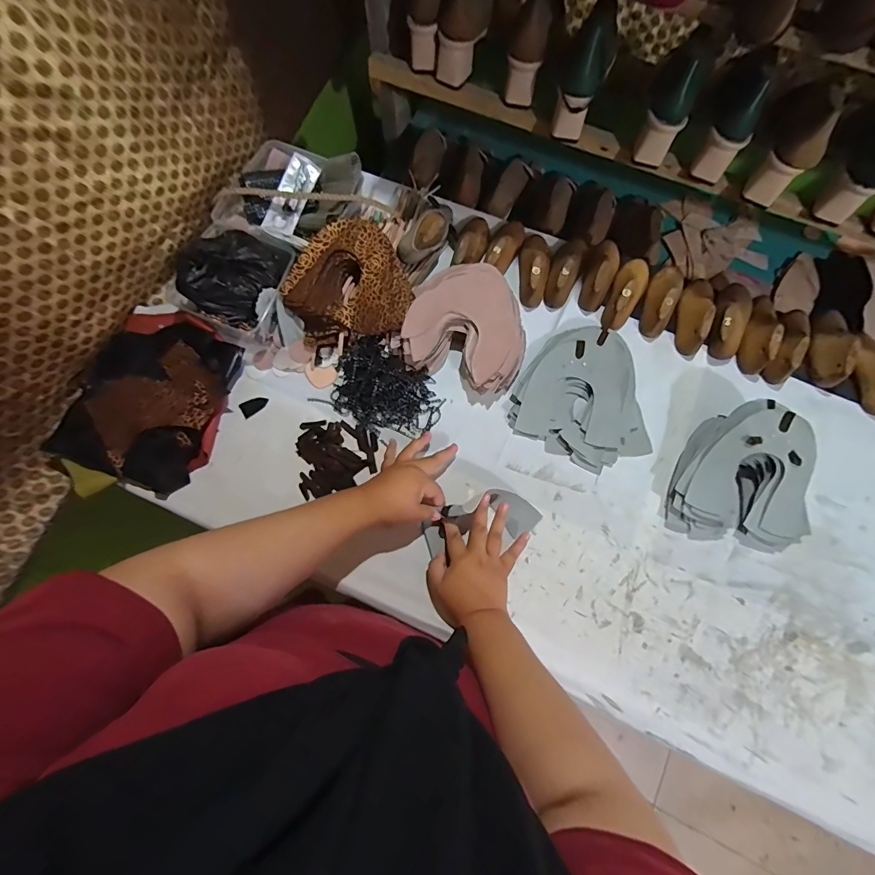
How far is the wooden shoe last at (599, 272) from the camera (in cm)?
70.0
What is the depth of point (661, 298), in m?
0.662
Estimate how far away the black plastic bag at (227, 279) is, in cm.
64.3
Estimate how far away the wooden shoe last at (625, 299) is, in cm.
68.9
